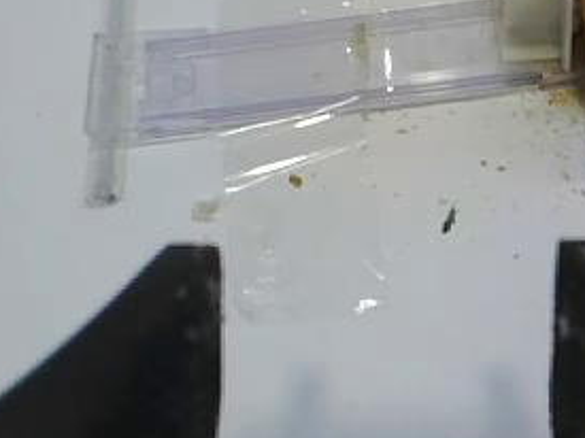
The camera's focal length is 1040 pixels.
In this image, is the spot at x=324, y=379 over 16 centimetres away from the camera? (Y/N)

Y

Compute the depth of the spot at x=505, y=281 in camera coordinates. Answer in cm.

29.1 centimetres

closer to camera: the spot at x=490, y=54 or the spot at x=575, y=1?

the spot at x=575, y=1

